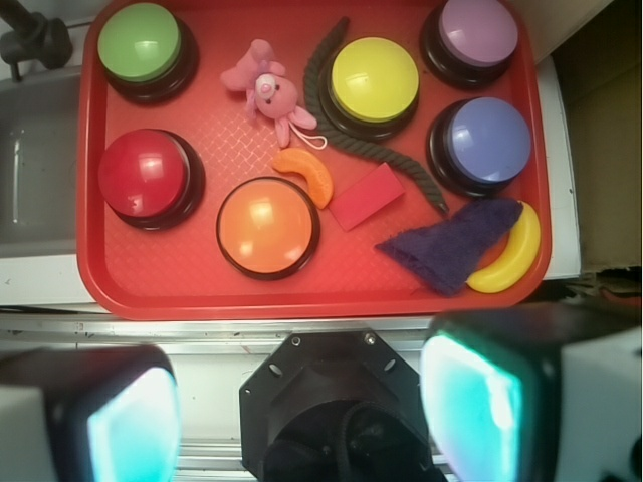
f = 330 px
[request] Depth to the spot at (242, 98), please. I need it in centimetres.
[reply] About 30cm from the camera.
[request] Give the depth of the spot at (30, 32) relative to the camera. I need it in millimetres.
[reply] 262mm, roughly.
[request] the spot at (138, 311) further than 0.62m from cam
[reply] no
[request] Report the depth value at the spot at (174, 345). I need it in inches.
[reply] That's 11in.
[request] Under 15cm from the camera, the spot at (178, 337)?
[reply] no
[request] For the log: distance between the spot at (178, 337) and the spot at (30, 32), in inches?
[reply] Roughly 12in in a straight line.
